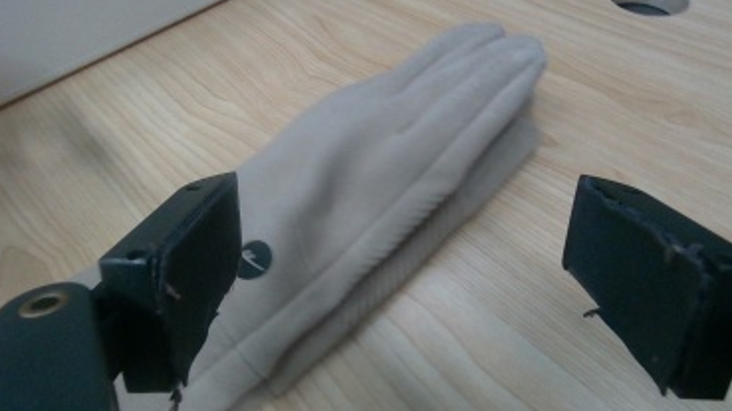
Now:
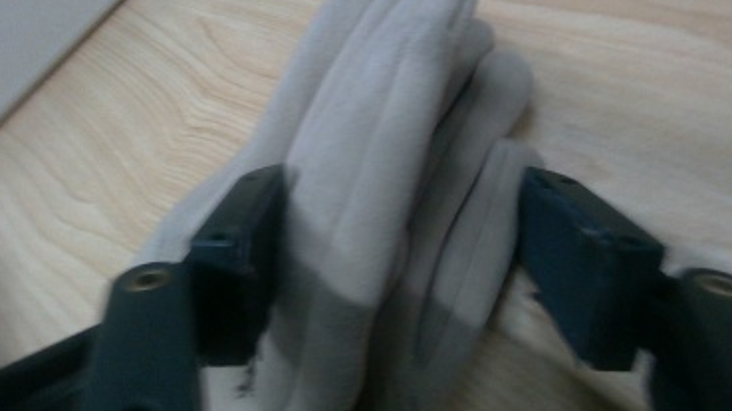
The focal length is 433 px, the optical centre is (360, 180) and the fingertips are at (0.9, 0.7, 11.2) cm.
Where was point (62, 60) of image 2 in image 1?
[196, 13]
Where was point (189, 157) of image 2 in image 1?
[309, 91]
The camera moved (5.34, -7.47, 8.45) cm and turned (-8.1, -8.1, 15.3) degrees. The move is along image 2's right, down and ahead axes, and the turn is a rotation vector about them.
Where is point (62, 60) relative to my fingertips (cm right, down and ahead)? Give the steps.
Same point in image 1: (196, 13)
Lens distortion: small
With the camera's turn undone = (196, 13) rotated by (8.1, 8.1, -15.3) degrees = (209, -7)
Parallax in x = 209 - 62 = 147 px
Pixels from centre = 209 - 360 = -151 px
Depth = (focal length * move right - pixels from centre * move ahead) / parallax = (433 * 5.34 - (-151) * 8.45) / 147 = (2312.22 - (-1275.95)) / 147 = 3588.17 / 147 = 24.4 cm
Right of the camera ~ -17.0 cm
Down from the camera ~ -6.8 cm
Offset = (right, down, depth) - fingertips = (-17.0, -6.8, 24.4) - (0.9, 0.7, 11.2) = (-17.9, -7.5, 13.2) cm
Between the fingers? no
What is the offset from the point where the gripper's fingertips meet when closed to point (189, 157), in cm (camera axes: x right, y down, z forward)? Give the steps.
Same point in image 1: (309, 91)
Lens distortion: small
With the camera's turn undone = (309, 91) rotated by (8.1, 8.1, -15.3) degrees = (339, 36)
Parallax in x = 339 - 189 = 150 px
Pixels from centre = 339 - 360 = -21 px
Depth = (focal length * move right - pixels from centre * move ahead) / parallax = (433 * 5.34 - (-21) * 8.45) / 150 = (2312.22 - (-177.45)) / 150 = 2489.67 / 150 = 16.6 cm
Right of the camera = (x - centre x) * depth / focal length = (189 - 360) * 16.6 / 433 = -6.6 cm
Down from the camera = (y - centre y) * depth / focal length = (157 - 180) * 16.6 / 433 = -0.9 cm
Offset = (right, down, depth) - fingertips = (-6.6, -0.9, 16.6) - (0.9, 0.7, 11.2) = (-7.5, -1.6, 5.4) cm
Between the fingers? no
